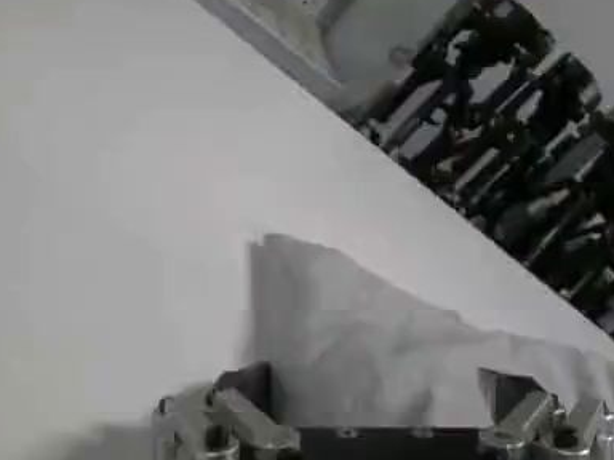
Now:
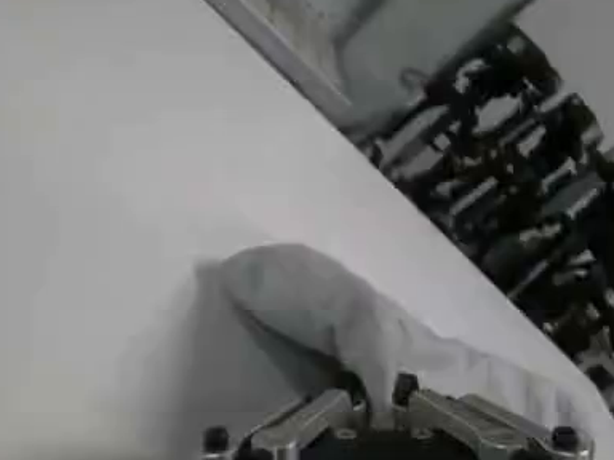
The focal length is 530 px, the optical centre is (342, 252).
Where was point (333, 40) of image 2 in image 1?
[318, 26]
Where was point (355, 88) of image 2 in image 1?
[345, 71]
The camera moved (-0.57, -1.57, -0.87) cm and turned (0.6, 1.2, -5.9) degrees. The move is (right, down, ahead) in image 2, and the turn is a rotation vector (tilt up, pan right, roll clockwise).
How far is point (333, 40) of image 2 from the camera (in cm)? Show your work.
In image 1: (318, 26)
Lens distortion: small
Without the rotation = (318, 26) rotated by (-0.6, -1.2, 5.9) degrees = (330, 31)
Disparity in y = 31 − 40 = -9 px, too small to triangulate
Estimated depth ≈ 119.3 cm
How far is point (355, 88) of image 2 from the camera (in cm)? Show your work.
In image 1: (345, 71)
Lens distortion: small
Without the rotation = (345, 71) rotated by (-0.6, -1.2, 5.9) degrees = (352, 78)
Disparity in y = 78 − 88 = -10 px
Pixels from centre = 78 − 252 = -174 px
Depth = (focal length × move down − pixels from centre × move ahead) / disparity = (530 × (-1.57) − (-174) × (-0.87)) / (-10) = (-832.1 − 151.38) / (-10) = -983.48 / (-10) = 98.3 cm
